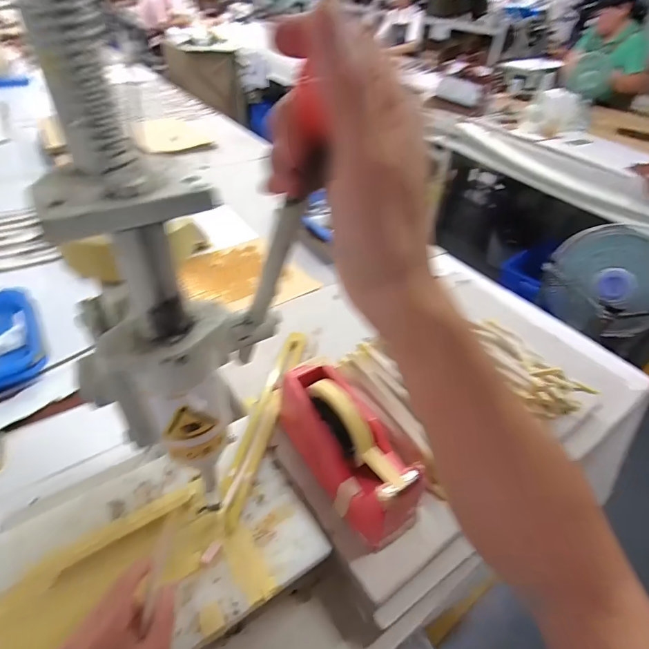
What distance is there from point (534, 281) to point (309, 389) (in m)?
1.617

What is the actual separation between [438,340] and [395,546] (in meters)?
0.320

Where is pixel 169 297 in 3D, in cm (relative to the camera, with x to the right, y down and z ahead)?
(-9.4, -1.6, 24.1)

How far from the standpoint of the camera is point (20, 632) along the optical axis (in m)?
0.342

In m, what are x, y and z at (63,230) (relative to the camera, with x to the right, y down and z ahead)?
(-0.121, -0.044, 0.184)

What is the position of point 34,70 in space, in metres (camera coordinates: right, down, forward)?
(-1.387, -1.218, 1.892)

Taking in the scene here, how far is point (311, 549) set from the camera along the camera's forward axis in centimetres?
41.6

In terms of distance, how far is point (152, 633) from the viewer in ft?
1.082

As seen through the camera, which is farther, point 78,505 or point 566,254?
point 566,254

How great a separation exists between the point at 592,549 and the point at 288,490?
1.005 feet

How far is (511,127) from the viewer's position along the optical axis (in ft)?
5.973

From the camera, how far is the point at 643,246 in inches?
57.25

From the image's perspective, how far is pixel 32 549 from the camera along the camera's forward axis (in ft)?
1.272

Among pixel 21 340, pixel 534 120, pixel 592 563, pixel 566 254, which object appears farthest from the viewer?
pixel 534 120

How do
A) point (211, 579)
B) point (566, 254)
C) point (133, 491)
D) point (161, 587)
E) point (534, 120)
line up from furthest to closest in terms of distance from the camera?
point (534, 120), point (566, 254), point (133, 491), point (211, 579), point (161, 587)

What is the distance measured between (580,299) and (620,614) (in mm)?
1430

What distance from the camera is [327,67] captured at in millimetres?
153

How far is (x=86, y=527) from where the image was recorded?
412 millimetres

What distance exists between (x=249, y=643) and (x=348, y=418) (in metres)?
0.252

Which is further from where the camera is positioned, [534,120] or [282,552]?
[534,120]

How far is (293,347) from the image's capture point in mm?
626

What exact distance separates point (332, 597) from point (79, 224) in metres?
0.436

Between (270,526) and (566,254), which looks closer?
(270,526)
